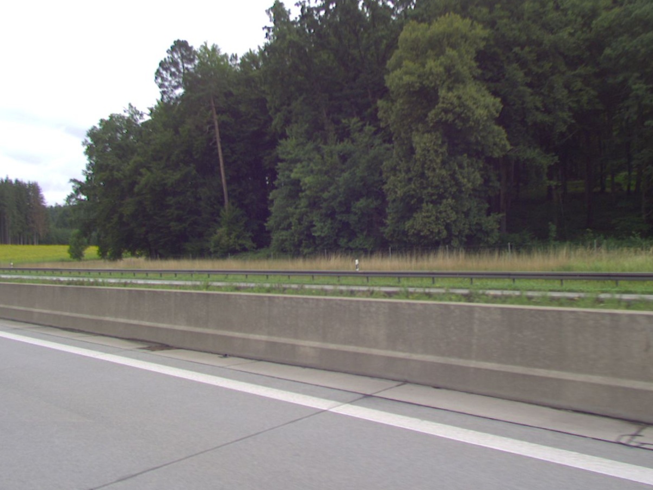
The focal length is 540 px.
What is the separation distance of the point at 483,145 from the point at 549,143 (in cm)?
1712

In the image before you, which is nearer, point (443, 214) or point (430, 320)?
point (430, 320)

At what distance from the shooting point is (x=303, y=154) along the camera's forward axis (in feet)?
170

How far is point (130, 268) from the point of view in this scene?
53212mm

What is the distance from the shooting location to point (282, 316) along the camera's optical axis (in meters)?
7.90

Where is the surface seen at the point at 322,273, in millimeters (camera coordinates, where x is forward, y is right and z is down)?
(30914, -212, 1567)

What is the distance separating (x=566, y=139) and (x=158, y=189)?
173ft

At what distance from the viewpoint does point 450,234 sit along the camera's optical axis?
135 ft

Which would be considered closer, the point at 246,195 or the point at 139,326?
the point at 139,326

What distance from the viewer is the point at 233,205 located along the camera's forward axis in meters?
77.2

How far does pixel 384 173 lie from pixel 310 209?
10.8 metres

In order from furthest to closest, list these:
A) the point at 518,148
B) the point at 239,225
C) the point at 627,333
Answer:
the point at 239,225 > the point at 518,148 > the point at 627,333

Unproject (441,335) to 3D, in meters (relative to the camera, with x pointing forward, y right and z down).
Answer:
(6.22, 1.31, 1.01)

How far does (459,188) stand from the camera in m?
39.7

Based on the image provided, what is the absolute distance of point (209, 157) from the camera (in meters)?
76.4

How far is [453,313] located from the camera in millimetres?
6150

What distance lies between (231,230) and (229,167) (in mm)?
9265

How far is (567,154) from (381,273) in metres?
34.2

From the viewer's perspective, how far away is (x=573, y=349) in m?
5.28

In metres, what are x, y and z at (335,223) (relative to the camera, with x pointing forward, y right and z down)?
(47.02, 0.77, -1.82)

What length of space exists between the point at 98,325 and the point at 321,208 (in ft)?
125

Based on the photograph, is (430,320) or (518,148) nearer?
(430,320)

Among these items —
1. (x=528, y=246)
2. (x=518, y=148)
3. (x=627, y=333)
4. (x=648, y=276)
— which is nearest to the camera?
(x=627, y=333)
